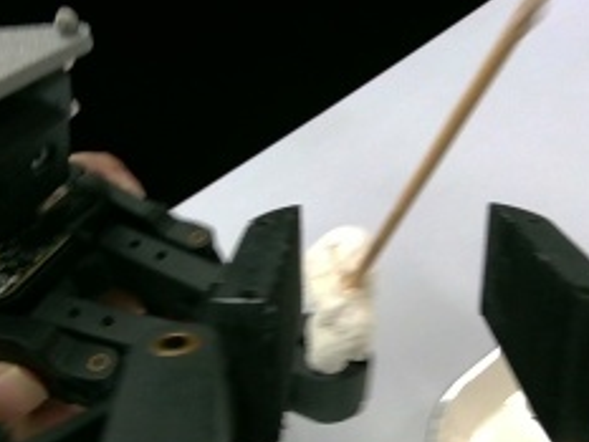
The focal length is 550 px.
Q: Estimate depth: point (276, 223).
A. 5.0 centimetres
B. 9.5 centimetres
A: B.
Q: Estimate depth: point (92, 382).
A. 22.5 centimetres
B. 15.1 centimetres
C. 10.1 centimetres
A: B.
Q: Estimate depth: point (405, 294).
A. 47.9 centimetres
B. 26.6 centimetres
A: B.
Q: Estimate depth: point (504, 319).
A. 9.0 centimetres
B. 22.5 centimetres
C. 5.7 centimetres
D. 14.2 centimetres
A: A.
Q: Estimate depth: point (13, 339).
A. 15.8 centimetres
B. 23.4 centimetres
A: A.
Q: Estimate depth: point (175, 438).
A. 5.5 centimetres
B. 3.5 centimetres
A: A.
